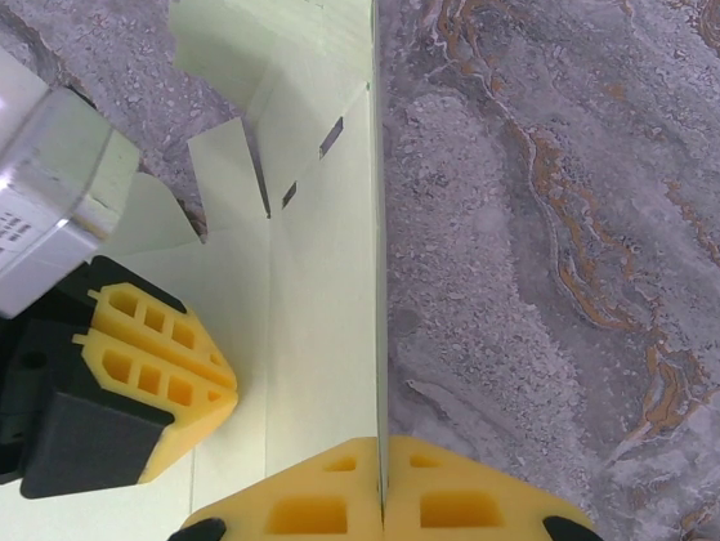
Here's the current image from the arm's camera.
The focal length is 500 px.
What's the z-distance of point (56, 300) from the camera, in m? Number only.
0.16
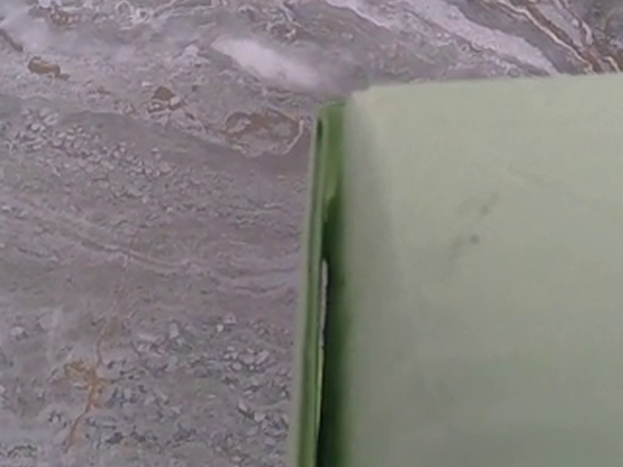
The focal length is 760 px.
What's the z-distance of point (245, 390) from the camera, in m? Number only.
0.18
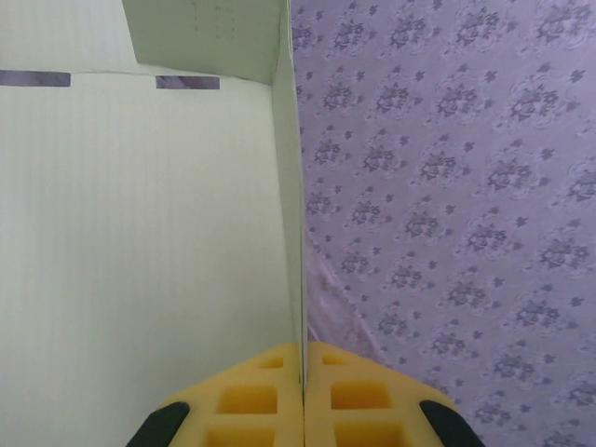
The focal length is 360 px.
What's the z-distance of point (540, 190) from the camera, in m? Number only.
0.44
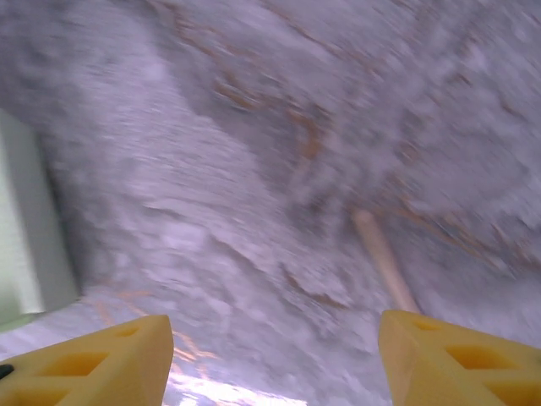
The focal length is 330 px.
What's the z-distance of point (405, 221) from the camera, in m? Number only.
0.17
